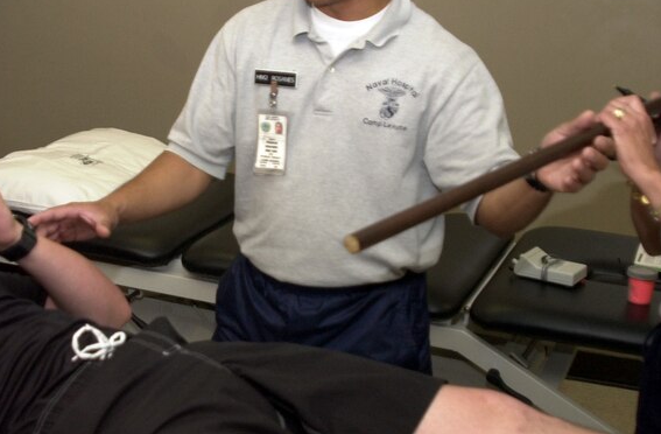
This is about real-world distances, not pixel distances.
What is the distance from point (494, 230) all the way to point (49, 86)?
2245 mm

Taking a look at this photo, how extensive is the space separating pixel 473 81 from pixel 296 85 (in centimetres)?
32

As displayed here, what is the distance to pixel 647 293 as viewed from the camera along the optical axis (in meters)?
2.49

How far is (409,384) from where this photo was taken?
171cm

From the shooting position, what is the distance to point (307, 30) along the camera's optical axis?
2.09 meters

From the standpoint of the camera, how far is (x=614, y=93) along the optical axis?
3.38m

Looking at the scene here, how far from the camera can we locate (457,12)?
11.3ft

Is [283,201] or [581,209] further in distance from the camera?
[581,209]

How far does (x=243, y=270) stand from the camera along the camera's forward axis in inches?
87.1

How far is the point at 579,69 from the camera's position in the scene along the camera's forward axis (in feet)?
11.1

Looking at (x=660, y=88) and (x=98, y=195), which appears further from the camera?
(x=660, y=88)

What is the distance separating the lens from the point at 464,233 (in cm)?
285

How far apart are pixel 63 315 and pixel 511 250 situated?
1375 mm

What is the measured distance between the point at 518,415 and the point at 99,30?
8.09ft

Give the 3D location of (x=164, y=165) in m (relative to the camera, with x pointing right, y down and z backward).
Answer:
(-0.33, -0.10, -2.22)

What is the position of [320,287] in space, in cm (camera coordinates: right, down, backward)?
(-2, 13, -211)

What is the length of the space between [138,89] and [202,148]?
1.63m

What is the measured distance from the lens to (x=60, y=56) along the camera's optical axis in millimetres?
3795

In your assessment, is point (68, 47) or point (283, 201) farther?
point (68, 47)

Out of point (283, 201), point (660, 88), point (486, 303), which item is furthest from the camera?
point (660, 88)

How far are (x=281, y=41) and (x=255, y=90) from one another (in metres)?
0.10

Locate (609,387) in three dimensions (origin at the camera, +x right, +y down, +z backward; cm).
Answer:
(87, 53, -360)

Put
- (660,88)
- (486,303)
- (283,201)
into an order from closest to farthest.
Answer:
(283,201), (486,303), (660,88)
